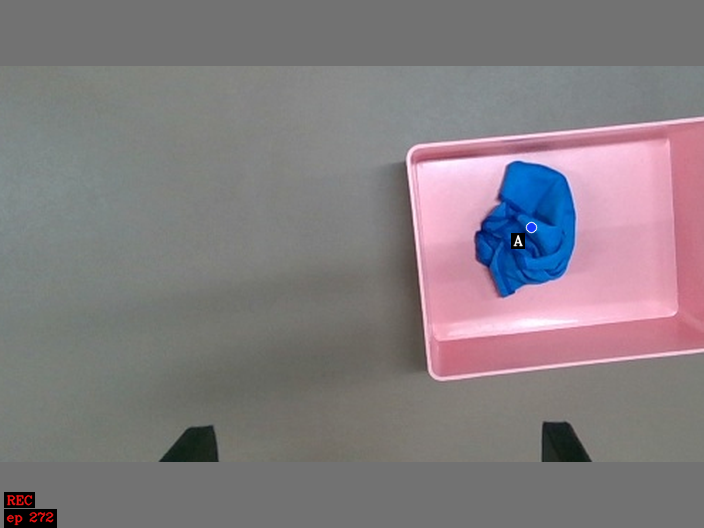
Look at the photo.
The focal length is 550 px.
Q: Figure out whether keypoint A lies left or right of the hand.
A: right
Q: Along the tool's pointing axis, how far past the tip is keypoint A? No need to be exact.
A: 43 cm
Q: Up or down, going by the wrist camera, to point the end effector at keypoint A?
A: up
